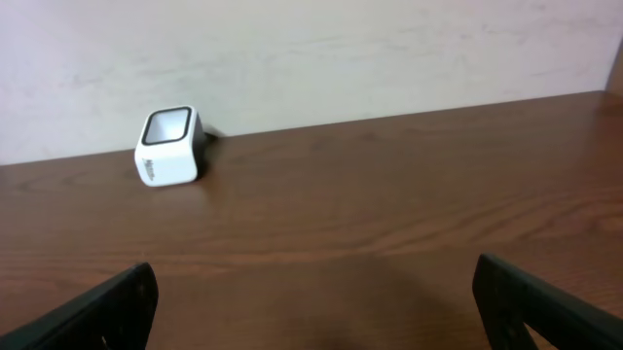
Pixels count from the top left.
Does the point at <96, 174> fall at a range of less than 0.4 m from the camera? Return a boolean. False
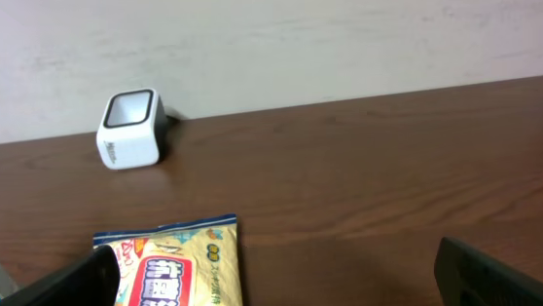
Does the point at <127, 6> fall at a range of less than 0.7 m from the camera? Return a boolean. True
